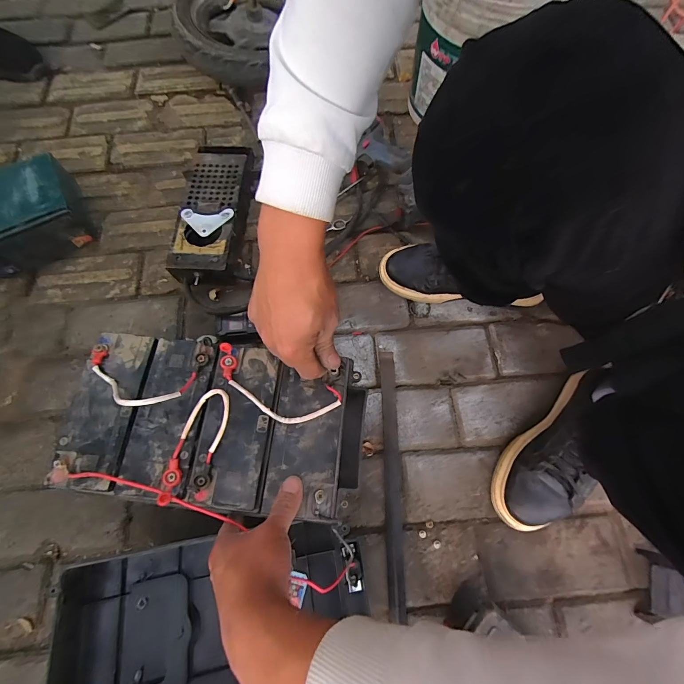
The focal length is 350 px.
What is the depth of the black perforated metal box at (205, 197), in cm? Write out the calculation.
Edge pixels: (217, 147), (196, 284)
Actual size ≈ 26.2 cm
Apparent size = √((217 − 196)² + (284 − 147)²) = 139 px
Depth = focal length × actual size ÷ apparent size = 350 × 26.2 ÷ 139 = 66.0 cm
